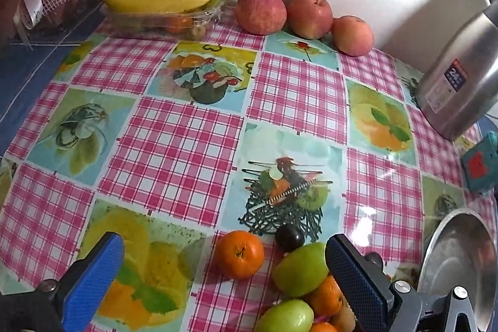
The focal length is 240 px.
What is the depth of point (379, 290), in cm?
6.2
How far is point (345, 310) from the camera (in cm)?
16.8
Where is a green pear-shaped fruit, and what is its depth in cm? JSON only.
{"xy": [281, 329], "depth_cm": 14.6}
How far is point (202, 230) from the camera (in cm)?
21.2
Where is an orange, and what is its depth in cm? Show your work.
Position in the image: (239, 254)
Edges: (214, 254), (264, 254)
Apparent span = 264 - 214 = 50 px
Real span: about 3.9 cm
Depth = focal length * real span / apparent span = 240 * 3.9 / 50 = 18.7 cm
